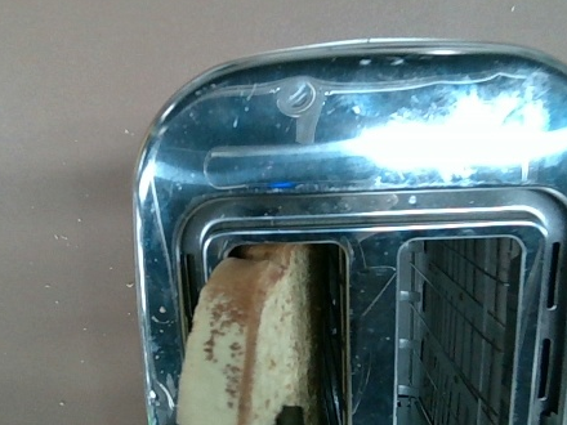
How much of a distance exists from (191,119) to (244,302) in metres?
0.057

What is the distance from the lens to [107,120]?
1.065 feet

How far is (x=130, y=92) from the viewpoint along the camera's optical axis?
1.056ft

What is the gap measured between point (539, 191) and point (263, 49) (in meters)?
0.213

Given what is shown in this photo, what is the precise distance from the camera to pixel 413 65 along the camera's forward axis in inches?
5.62

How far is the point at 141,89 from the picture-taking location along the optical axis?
1.055 ft

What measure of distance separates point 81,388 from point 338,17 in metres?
0.310

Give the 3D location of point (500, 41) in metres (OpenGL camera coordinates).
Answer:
(0.131, 0.103, -0.312)

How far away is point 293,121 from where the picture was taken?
14.5cm

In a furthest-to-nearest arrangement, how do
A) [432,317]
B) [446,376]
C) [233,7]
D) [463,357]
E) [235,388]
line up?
1. [233,7]
2. [432,317]
3. [446,376]
4. [463,357]
5. [235,388]

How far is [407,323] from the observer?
10.63 inches

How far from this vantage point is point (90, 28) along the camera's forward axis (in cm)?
31.6

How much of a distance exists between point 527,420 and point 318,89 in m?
0.127

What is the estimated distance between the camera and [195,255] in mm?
152

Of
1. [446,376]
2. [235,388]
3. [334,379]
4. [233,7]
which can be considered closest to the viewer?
[235,388]

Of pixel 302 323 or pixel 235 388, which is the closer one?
pixel 235 388

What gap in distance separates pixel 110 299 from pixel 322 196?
0.806 feet

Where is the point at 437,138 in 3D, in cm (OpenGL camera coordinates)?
(4.3, 2.1, -14.3)

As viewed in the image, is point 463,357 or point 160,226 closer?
point 160,226

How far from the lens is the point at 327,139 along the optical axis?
14.4 centimetres

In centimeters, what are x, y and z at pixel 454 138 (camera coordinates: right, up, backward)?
(4.8, 2.1, -14.3)

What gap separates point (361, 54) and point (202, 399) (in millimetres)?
103
